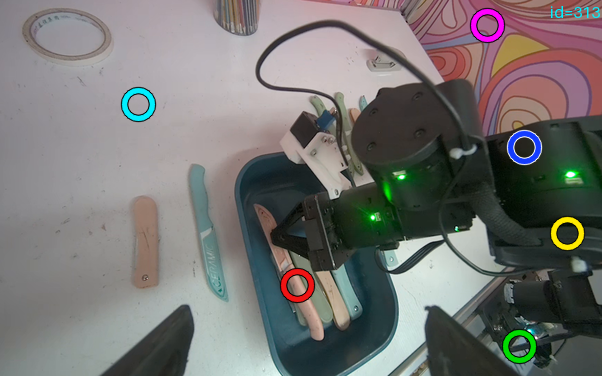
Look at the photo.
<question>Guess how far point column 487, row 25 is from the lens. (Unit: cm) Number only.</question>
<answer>58.9</answer>
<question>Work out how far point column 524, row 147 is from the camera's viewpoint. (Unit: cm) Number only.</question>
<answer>13.6</answer>
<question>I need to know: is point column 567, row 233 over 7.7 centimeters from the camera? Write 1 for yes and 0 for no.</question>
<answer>1</answer>
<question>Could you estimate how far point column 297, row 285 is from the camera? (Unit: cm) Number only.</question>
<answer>28.9</answer>
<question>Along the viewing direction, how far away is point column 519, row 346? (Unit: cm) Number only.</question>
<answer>37.4</answer>
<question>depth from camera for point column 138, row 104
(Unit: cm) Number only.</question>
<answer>33.1</answer>
